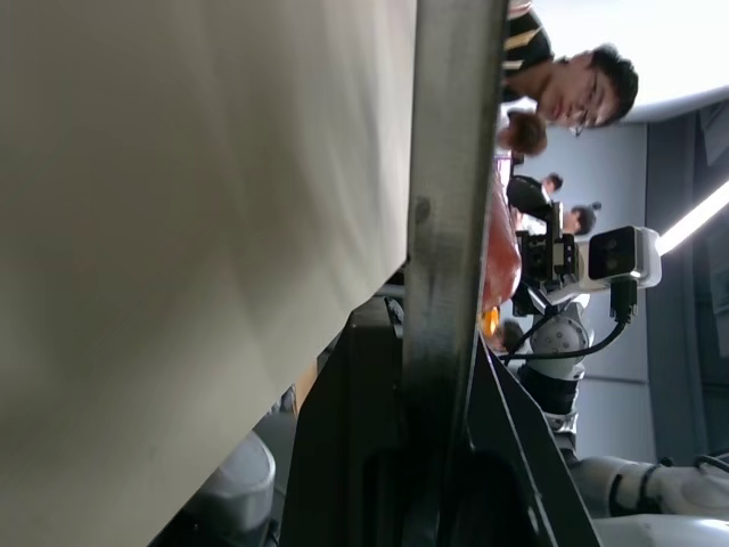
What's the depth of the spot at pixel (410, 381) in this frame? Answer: 6.2 cm
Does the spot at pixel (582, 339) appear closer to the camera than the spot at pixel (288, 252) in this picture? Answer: no
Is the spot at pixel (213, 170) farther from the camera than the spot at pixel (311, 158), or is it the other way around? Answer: the spot at pixel (311, 158)
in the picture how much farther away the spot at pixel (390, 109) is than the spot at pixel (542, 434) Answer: 18.2 cm
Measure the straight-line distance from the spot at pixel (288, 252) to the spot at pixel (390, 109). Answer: 12.6 cm
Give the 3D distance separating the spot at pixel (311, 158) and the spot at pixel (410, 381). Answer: 12.9 cm
